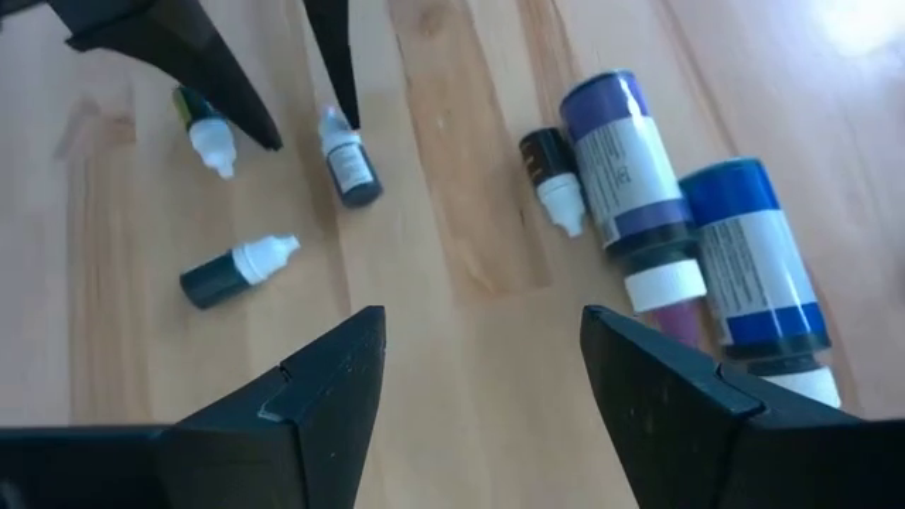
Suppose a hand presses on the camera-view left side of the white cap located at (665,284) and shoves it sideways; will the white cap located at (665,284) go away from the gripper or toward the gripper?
away from the gripper

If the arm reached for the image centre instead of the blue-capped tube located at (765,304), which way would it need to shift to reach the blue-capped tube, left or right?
right

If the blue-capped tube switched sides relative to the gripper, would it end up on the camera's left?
yes

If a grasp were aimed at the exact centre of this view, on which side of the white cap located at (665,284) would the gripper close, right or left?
left

